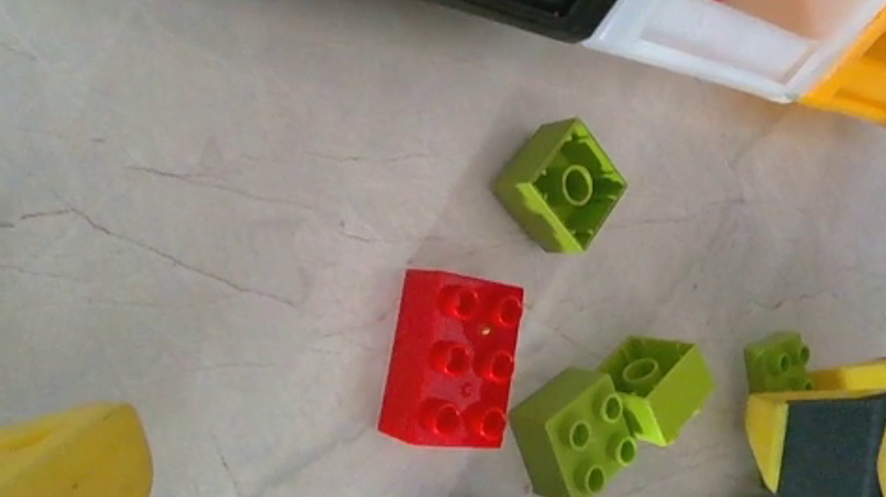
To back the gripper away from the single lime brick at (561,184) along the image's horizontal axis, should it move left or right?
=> Left.
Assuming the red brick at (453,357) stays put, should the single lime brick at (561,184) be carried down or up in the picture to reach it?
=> Down.
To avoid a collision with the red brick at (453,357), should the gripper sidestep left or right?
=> Right.
